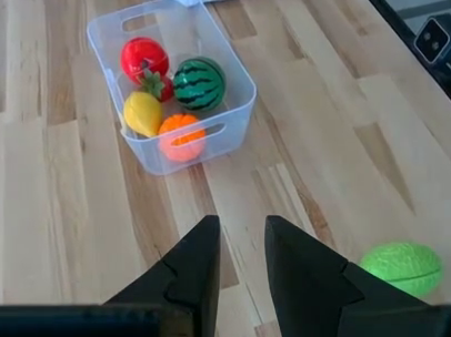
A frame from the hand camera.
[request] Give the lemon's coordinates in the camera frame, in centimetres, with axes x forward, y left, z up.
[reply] (39.1, 7.8, 6.6)
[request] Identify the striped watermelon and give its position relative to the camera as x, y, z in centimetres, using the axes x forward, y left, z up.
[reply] (39.7, 1.8, 9.7)
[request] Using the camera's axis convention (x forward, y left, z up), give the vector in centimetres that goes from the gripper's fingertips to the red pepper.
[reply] (32.1, 9.7, 15.6)
